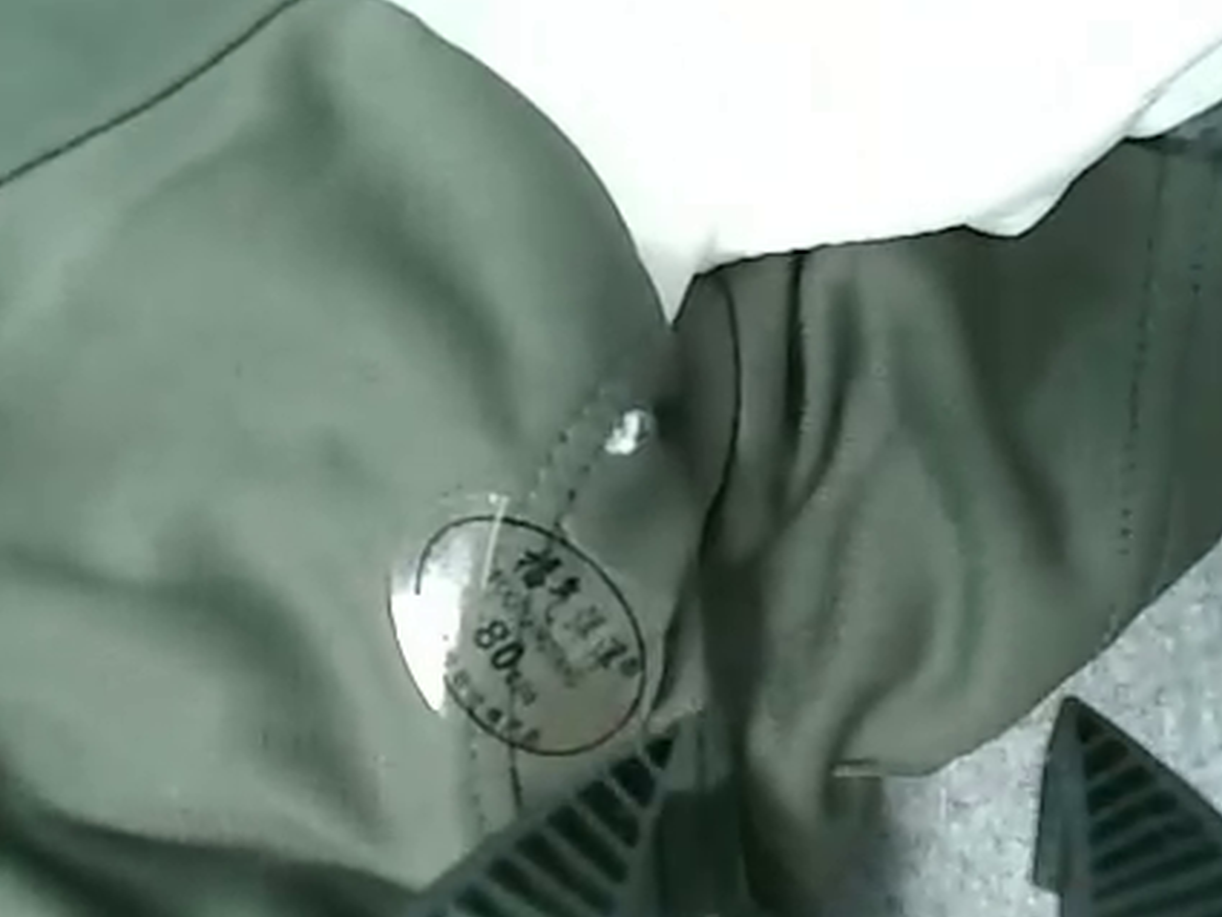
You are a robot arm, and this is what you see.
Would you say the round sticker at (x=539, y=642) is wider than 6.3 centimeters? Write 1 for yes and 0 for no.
0
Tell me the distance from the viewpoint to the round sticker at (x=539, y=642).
14.4 centimeters
